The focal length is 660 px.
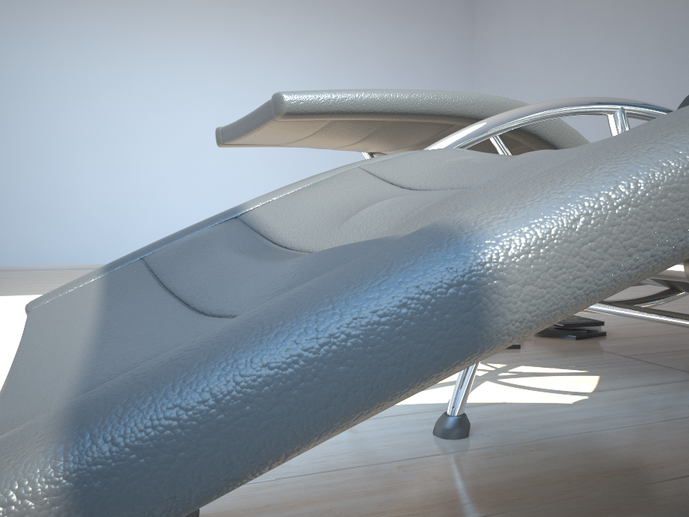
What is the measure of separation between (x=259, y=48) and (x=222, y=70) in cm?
41

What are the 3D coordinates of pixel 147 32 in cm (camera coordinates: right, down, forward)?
(-170, -194, 569)

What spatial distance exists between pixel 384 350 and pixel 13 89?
5888 millimetres

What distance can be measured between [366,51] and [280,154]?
4.45 ft

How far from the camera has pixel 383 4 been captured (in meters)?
6.52

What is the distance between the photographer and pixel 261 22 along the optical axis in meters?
6.06

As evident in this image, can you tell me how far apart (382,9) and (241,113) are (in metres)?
1.80

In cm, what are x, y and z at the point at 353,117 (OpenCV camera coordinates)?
(2, -28, 133)

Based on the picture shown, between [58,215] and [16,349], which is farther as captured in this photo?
[58,215]

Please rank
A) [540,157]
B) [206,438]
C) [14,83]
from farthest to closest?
[14,83] → [540,157] → [206,438]

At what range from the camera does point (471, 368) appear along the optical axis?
137cm

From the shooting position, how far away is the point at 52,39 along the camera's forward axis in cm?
541

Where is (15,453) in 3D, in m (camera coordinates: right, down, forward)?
(-0.12, 0.07, 0.25)

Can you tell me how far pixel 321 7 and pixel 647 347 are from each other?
195 inches

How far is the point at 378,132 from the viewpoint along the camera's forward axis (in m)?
1.49

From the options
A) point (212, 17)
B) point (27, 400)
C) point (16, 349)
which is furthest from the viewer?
point (212, 17)

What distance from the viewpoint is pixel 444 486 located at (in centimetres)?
111

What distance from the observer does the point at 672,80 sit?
471cm

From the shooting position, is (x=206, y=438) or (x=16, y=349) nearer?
(x=206, y=438)

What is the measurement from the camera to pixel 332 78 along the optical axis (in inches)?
251

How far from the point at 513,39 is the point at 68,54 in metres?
4.03

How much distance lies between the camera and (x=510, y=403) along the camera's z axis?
161 cm

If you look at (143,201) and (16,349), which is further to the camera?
(143,201)
